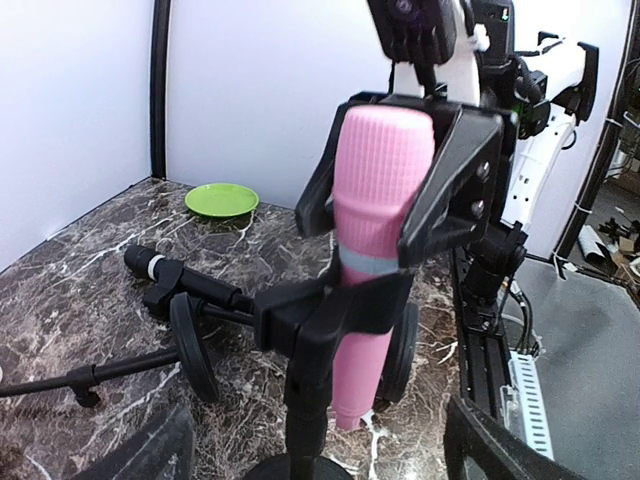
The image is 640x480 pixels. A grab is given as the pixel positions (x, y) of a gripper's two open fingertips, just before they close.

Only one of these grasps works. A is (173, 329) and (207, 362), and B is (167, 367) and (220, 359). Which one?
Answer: B

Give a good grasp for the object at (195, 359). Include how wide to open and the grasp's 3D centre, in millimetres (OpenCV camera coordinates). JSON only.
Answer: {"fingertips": [[164, 350], [212, 338]], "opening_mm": 47, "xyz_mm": [-110, 93, 286]}

